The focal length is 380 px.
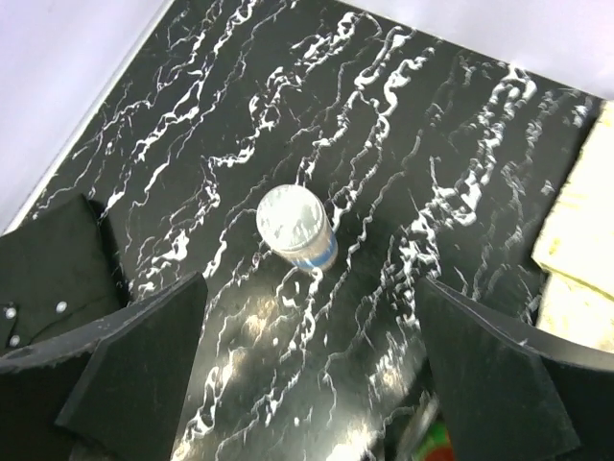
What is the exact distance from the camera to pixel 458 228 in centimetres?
43.7

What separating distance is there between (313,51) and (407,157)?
20.5 centimetres

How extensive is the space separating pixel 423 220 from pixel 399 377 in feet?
0.595

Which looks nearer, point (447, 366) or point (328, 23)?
point (447, 366)

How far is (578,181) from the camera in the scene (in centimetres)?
41.0

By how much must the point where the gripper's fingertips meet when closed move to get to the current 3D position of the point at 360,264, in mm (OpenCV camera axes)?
(60, 16, 297)

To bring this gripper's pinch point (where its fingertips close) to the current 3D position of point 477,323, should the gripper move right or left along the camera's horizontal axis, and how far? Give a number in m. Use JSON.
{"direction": "right", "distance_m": 0.042}

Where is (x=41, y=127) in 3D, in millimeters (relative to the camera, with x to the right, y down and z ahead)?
(-400, -159, 552)

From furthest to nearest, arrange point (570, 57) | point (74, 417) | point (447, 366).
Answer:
point (570, 57) → point (447, 366) → point (74, 417)

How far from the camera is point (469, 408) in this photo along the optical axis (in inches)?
3.70

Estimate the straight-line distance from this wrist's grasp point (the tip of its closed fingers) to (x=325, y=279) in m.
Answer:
0.301

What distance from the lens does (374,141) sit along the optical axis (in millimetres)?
476

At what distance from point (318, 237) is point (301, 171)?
7.30 inches

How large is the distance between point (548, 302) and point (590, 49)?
0.897 ft

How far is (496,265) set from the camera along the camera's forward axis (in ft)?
1.384

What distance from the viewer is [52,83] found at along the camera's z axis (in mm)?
538

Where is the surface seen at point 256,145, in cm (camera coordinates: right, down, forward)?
(-7.2, -11.9, 50.1)

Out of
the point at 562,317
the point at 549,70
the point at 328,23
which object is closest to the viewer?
the point at 562,317

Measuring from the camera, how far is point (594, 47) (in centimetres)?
39.3

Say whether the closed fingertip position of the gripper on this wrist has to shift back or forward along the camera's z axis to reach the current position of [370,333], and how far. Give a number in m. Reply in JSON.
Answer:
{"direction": "forward", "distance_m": 0.278}

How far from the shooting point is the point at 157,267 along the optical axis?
485 millimetres

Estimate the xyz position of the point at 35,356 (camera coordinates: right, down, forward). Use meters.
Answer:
(-0.052, 0.023, 0.070)

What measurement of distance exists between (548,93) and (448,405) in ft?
1.579

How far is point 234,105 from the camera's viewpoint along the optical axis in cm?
52.0

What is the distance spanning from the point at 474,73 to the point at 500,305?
0.954 feet

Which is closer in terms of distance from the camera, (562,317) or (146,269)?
(562,317)
